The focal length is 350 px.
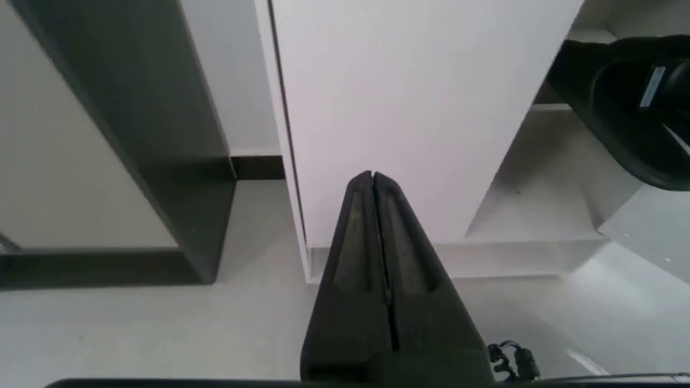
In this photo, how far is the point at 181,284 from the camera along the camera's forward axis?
49.2 cm

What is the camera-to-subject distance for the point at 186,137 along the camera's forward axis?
0.426 m

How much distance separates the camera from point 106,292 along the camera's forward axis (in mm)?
489

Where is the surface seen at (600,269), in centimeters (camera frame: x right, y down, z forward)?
(38.8, 11.5, 52.9)

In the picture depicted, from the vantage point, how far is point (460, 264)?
0.509 meters

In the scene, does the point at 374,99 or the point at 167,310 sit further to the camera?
the point at 167,310

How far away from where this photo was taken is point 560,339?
0.471 m

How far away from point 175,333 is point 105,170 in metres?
0.252

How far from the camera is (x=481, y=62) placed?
0.814 ft

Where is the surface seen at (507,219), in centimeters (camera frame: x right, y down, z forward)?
(20.9, 3.4, 45.3)

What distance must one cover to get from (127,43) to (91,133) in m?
0.088

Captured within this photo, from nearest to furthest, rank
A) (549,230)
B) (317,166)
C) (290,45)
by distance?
(290,45) → (317,166) → (549,230)

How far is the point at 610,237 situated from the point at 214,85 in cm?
55.0

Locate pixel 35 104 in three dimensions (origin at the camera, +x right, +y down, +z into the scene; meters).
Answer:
(-0.230, -0.067, 0.260)

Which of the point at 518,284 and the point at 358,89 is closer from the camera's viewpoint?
the point at 358,89

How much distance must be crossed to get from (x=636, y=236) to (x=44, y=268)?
0.759 metres

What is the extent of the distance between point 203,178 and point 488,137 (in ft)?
1.174

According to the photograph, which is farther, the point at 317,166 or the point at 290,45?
the point at 317,166

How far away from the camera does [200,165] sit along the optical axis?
1.522ft

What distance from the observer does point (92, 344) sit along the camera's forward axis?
45.1cm

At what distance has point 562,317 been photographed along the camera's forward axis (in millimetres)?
488

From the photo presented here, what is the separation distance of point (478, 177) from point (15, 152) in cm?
41.2

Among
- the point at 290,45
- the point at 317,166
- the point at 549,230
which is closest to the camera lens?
the point at 290,45
